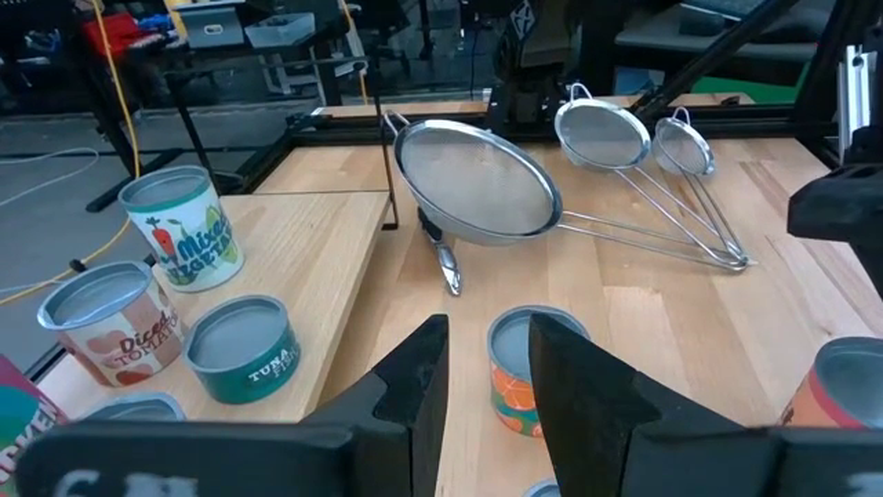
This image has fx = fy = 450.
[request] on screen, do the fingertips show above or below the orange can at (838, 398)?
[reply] In the shot, the fingertips are above the orange can at (838, 398).
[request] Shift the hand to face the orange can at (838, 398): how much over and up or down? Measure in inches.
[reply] About 6.9in right and 3.2in down.
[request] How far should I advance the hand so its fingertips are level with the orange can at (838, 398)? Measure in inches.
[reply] 3.0in.
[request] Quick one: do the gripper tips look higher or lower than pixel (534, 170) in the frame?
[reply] In the frame, the gripper tips appear lower than pixel (534, 170).
